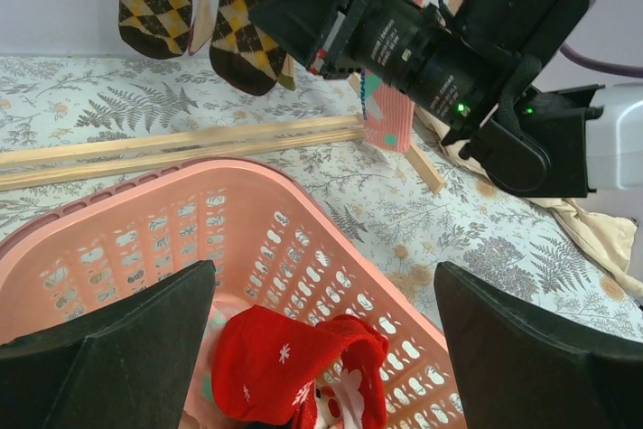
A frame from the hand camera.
Prompt: If the basket at pixel 221,209 were dragged vertically to the bottom of the photo, would the bottom-left quarter contain it? Format: JSON
Response: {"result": "yes"}

Prompt: To push the basket at pixel 221,209 aside, should the gripper travel along the left or right part of the frame? Format: JSON
Response: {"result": "left"}

Prompt: Does a leftward nudge carry the argyle sock at pixel 155,20 toward the centre or away from the centre of the image? Format: JSON
Response: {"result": "away from the centre"}

